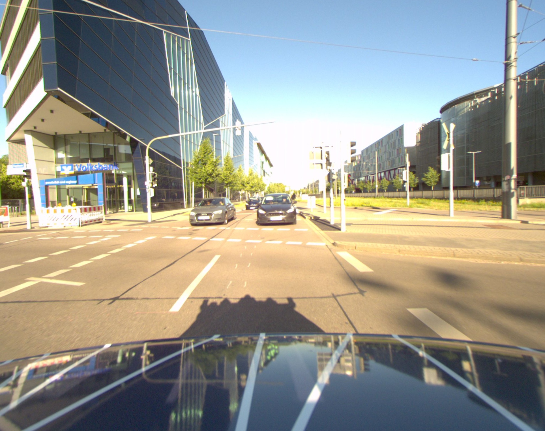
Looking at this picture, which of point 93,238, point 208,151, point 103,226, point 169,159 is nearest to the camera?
point 93,238

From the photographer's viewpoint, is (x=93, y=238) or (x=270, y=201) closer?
(x=93, y=238)

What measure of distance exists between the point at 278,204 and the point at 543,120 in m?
60.7

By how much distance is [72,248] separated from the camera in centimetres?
818

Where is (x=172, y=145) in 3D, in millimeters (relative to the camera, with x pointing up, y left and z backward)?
(7781, 11239, -27828)

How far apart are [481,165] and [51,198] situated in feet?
265

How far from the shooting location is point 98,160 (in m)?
25.2

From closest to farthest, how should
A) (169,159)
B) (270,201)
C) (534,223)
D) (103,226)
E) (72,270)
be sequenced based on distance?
(72,270) → (534,223) → (270,201) → (103,226) → (169,159)

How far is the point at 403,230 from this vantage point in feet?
25.4

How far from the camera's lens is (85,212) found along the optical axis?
13864mm

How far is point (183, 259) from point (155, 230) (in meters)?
6.44

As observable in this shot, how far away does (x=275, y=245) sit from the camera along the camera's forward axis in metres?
7.92

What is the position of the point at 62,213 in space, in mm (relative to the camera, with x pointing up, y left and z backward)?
(105, 11104, -13133)

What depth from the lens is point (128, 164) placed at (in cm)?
2534

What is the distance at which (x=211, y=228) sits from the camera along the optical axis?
12.2 meters

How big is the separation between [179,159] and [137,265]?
2617cm

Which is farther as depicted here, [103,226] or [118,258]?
[103,226]

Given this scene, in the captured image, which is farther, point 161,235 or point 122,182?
point 122,182

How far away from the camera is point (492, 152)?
192 feet

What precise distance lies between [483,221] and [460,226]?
1681 millimetres

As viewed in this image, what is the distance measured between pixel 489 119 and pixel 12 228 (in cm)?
8453

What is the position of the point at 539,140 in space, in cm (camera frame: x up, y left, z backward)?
(1353, -4749, -4749)

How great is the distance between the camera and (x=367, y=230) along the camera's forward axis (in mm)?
7868
